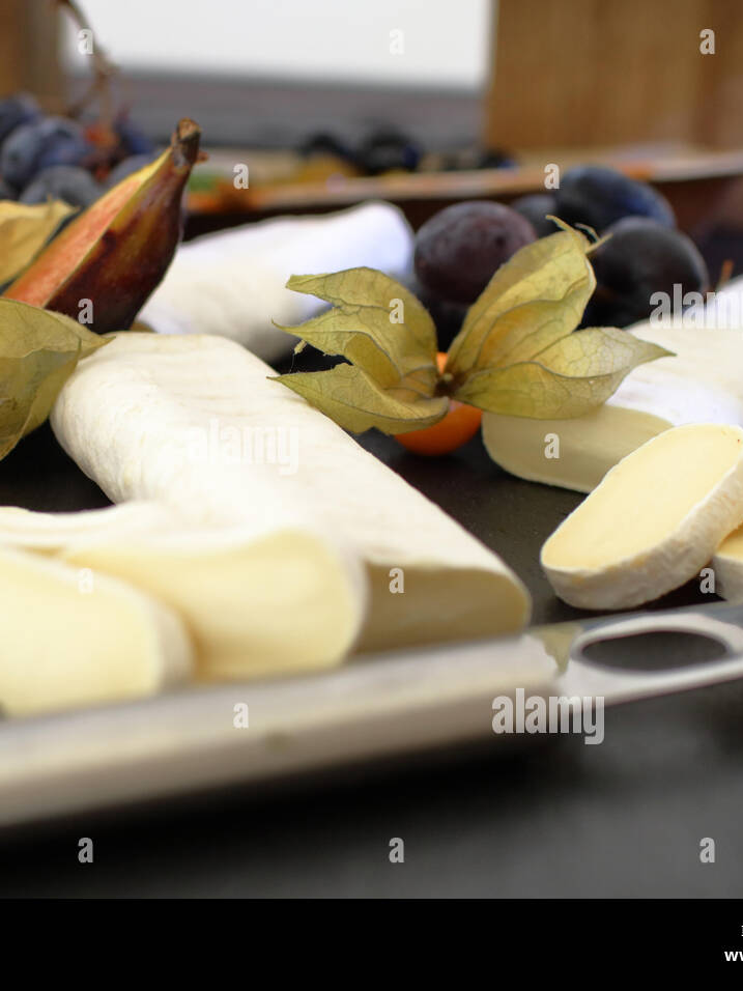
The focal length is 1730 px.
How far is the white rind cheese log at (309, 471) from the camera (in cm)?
24.2
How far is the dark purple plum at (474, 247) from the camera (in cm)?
33.2
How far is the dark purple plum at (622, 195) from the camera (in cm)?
37.4
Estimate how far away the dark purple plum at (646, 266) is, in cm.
34.5
